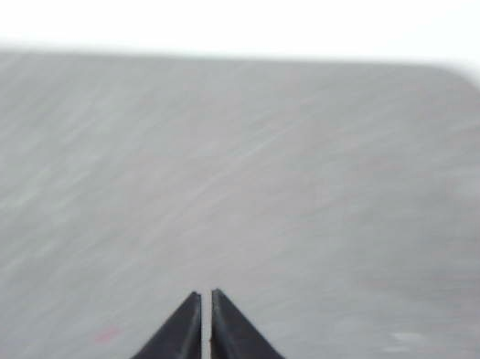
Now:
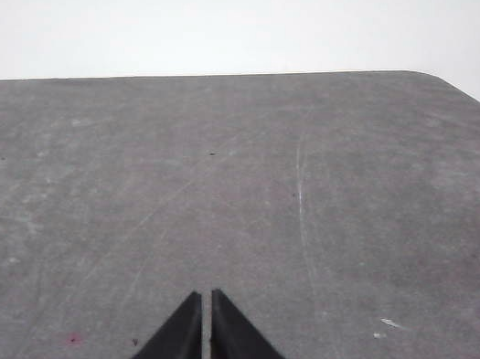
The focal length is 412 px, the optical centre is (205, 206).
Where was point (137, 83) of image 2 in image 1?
[160, 63]
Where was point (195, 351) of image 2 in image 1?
on the gripper
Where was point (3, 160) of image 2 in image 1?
[29, 142]
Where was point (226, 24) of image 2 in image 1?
[254, 6]
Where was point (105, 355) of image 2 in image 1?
hidden
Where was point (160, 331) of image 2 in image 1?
on the gripper
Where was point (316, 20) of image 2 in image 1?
[348, 7]
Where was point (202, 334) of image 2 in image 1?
on the gripper
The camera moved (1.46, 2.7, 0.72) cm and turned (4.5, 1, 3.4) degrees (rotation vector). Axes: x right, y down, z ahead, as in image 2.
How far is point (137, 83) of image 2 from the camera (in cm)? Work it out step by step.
In image 1: (160, 63)
Lens distortion: small
Without the rotation = (160, 63) rotated by (-4.5, -1, -3.4) degrees = (147, 101)
Parallax in y = 101 - 83 = 18 px
Pixels from centre = 101 - 206 = -105 px
Depth = (focal length * move down - pixels from centre * move ahead) / parallax = (412 * 2.7 - (-105) * 0.72) / 18 = (1112.4 - (-75.6)) / 18 = 1188 / 18 = 66.0 cm
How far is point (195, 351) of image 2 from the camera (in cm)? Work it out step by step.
In image 1: it moves with the camera, so can't triangulate
Estimated depth: about 9.6 cm
